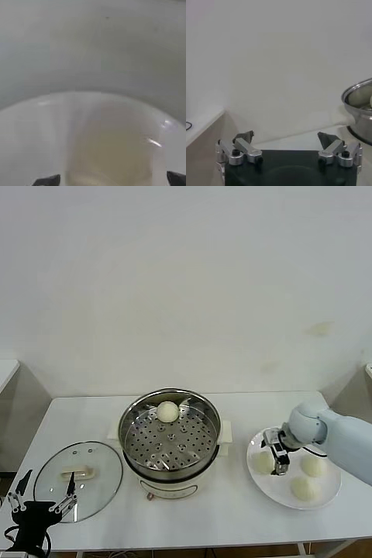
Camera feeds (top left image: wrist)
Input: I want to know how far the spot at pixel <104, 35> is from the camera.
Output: That's 27.2 centimeters.
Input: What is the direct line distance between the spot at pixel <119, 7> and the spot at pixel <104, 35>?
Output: About 3.4 centimeters apart.
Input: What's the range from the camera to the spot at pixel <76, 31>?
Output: That's 26.6 centimeters.
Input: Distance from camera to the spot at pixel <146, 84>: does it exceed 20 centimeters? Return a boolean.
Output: True
